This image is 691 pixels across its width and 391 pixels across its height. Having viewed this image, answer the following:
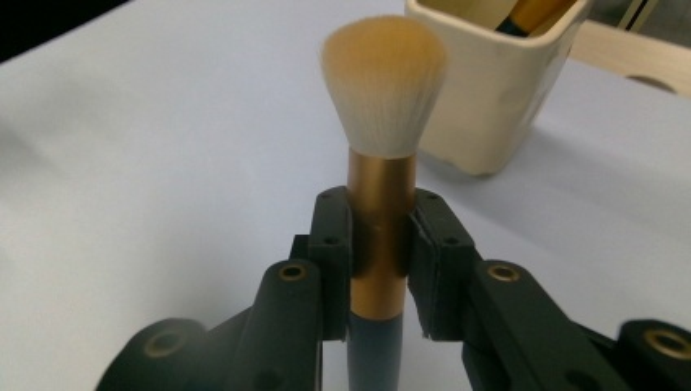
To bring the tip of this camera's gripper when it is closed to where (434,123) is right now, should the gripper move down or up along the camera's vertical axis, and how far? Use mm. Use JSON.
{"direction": "up", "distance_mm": 53}

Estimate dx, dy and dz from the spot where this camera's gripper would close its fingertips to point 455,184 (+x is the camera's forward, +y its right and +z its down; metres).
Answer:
(0.136, 0.069, -0.013)

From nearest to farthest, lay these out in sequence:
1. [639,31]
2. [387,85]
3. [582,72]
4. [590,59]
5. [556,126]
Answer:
[387,85], [556,126], [582,72], [590,59], [639,31]

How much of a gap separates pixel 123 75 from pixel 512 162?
0.377 m

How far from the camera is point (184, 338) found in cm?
5.7

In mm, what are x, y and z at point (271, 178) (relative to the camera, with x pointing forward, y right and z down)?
(268, -55, -12)

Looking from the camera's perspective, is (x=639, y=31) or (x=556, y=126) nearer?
(x=556, y=126)

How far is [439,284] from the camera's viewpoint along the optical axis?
68mm

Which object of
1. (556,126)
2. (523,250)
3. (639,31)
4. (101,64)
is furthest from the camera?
(639,31)

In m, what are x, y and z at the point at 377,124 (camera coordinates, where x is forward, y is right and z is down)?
(0.068, 0.006, -0.014)

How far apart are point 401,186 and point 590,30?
411mm

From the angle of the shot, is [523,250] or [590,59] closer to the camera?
[523,250]

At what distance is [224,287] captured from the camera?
22.2 centimetres

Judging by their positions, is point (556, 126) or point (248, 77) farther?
point (248, 77)

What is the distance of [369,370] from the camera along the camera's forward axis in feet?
0.310

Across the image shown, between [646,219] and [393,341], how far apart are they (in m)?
0.220

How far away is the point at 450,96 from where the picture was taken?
20.5 centimetres

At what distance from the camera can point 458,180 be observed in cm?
25.1

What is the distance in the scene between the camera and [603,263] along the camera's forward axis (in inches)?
8.22

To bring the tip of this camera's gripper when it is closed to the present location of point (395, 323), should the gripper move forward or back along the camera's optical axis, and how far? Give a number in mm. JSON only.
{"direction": "back", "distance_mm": 22}

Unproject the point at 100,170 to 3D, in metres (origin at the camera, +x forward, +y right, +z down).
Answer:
(0.289, -0.201, -0.020)

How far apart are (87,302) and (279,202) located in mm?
138

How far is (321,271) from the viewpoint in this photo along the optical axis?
6.7 cm

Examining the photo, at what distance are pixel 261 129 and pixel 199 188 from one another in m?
0.070

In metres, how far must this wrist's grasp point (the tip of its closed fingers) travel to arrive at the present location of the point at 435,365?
0.120

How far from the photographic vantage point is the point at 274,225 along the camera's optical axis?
0.802 ft

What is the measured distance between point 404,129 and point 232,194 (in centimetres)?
21.5
